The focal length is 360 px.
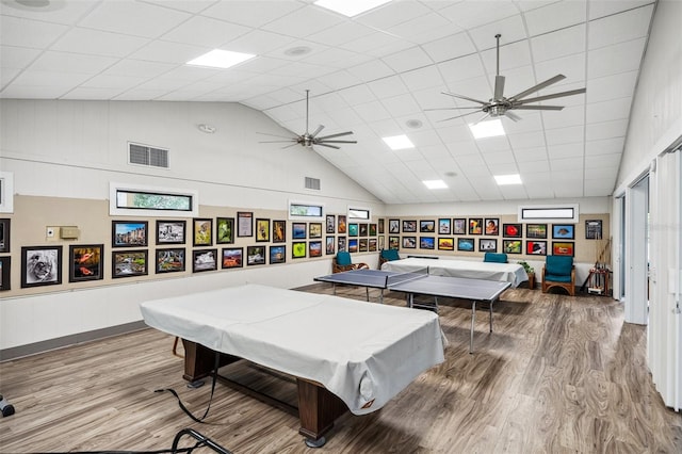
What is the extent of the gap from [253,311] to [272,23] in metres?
2.92

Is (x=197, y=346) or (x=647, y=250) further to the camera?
(x=647, y=250)

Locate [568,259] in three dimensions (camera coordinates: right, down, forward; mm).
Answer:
(5922, 846, 9328)

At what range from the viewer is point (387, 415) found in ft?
10.9

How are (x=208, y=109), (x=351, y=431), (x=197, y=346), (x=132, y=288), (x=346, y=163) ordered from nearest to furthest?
1. (x=351, y=431)
2. (x=197, y=346)
3. (x=132, y=288)
4. (x=208, y=109)
5. (x=346, y=163)

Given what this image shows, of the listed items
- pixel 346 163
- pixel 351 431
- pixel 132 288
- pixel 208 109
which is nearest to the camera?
pixel 351 431

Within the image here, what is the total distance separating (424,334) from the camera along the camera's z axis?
10.3 ft

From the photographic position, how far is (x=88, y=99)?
529 centimetres

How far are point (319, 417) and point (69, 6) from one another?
357 centimetres

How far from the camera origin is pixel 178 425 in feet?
10.2

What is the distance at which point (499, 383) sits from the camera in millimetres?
4023

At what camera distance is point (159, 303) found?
12.7 feet

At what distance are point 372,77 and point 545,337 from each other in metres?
5.10

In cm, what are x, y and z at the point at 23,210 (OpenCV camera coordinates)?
(-415, -22, 469)

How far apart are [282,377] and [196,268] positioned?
3.51m

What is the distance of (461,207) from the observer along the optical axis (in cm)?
1148

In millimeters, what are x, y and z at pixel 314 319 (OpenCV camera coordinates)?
(-248, 876, 3404)

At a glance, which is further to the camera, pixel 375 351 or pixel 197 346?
pixel 197 346

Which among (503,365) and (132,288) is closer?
(503,365)

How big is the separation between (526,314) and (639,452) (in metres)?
4.53

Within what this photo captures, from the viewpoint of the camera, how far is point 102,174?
550 centimetres

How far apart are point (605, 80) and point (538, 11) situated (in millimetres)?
2155

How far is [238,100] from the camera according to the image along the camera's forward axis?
23.8ft
